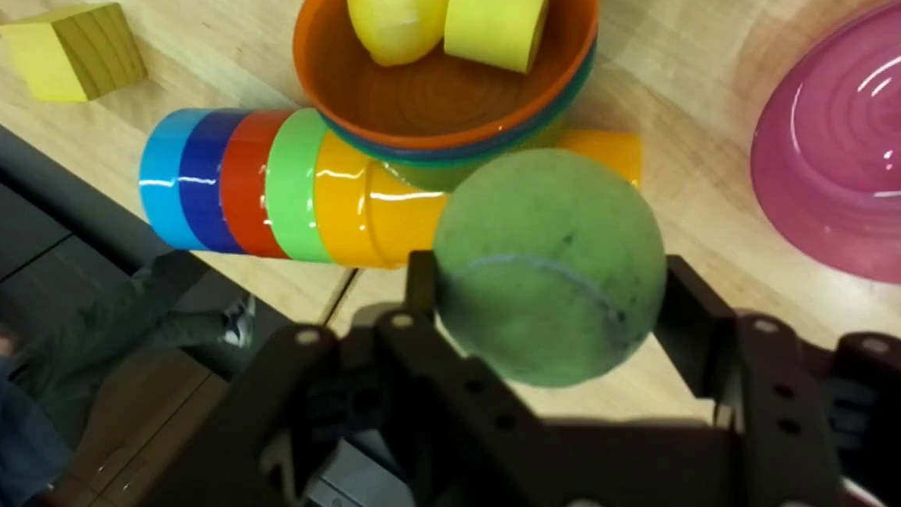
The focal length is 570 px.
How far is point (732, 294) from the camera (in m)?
0.318
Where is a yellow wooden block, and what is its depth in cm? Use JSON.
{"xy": [76, 56], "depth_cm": 35.1}
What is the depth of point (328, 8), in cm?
23.1
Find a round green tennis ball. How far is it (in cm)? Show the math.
Position in the image: (546, 241)
Opposite edges: (540, 150), (561, 385)
Size in pixels = √((561 - 540)² + (385 - 150)²) = 236 px
True size ≈ 5.8 cm
Distance = focal length · true size / size in pixels = 570 · 5.8 / 236 = 14.0 cm
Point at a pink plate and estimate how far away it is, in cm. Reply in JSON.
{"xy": [849, 135], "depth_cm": 24.6}
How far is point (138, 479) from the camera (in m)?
2.151
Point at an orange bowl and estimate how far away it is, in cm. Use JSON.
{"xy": [445, 101], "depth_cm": 23.4}
